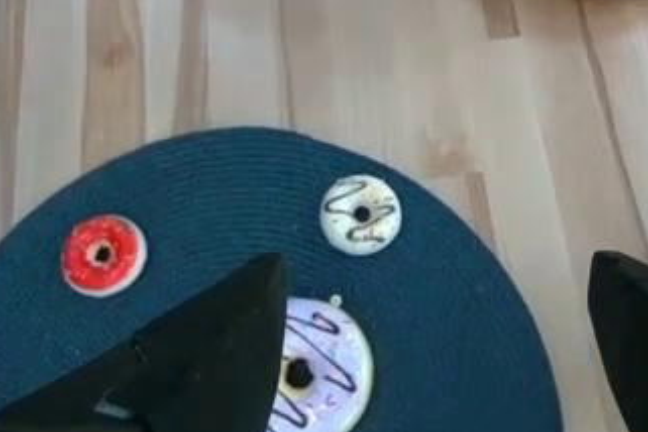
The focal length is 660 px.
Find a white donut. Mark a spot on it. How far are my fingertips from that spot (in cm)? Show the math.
Where the fingertips would meet: at (453, 288), depth ≈ 10.9 cm
White donut: at (360, 200), depth ≈ 40.3 cm
Forward = object depth - fingertip depth = 40.3 - 10.9 = 29.4 cm
Right of the fingertips ≈ -2.8 cm
Down from the fingertips ≈ -0.3 cm
Total distance = sqrt(forward^2 + right^2 + down^2) = sqrt(29.4^2 + (-2.8)^2 + (-0.3)^2) = 29.5 cm
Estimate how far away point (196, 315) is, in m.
0.080
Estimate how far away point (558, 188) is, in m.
0.425
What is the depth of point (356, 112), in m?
0.444
